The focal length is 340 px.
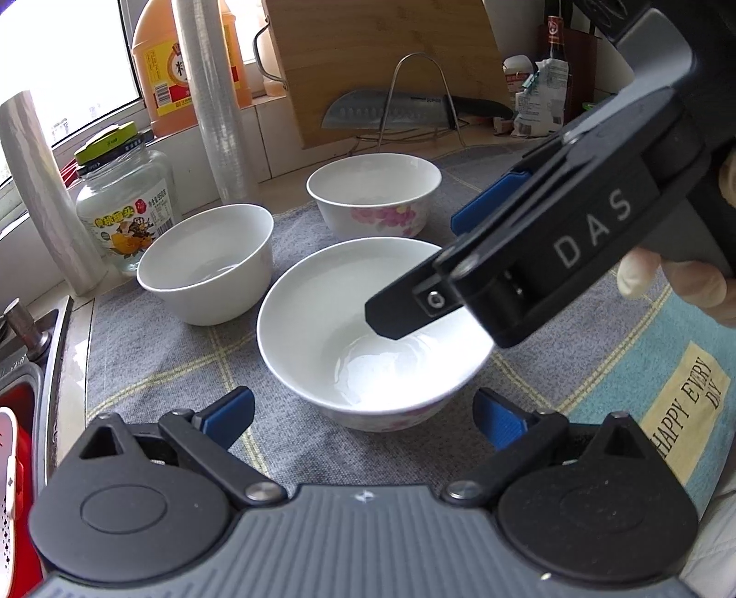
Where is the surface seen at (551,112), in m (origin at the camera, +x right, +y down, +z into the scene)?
(0.326, -0.342, 0.457)

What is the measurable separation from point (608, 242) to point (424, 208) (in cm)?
19.9

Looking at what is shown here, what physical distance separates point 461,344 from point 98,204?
32.7 cm

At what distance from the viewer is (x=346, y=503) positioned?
5.5 centimetres

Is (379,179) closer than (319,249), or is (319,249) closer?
(319,249)

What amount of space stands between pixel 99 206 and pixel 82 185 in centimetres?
5.4

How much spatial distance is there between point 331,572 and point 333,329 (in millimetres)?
158

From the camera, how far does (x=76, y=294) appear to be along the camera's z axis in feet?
0.97

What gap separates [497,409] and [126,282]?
35.0cm

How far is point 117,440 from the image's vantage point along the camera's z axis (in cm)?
7.0

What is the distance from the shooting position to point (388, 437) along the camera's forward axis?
6.41 inches

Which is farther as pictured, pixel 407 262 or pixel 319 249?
pixel 319 249

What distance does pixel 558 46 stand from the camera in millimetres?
404

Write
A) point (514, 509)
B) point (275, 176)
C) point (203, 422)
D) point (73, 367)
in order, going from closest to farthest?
1. point (514, 509)
2. point (203, 422)
3. point (73, 367)
4. point (275, 176)

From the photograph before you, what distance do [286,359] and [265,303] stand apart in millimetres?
30

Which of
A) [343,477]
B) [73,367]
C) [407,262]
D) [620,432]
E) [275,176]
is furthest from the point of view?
[275,176]

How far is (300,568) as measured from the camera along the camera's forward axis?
0.04 meters

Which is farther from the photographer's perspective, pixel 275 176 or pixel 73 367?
pixel 275 176

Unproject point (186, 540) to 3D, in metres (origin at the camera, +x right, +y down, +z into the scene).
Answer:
(-0.029, 0.037, 0.041)

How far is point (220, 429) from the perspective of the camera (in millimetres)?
105

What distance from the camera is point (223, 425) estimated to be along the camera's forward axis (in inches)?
4.28

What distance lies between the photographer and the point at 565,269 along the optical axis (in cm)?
6.7

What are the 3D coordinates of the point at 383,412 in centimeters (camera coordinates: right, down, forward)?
(0.7, 3.6, 11.6)
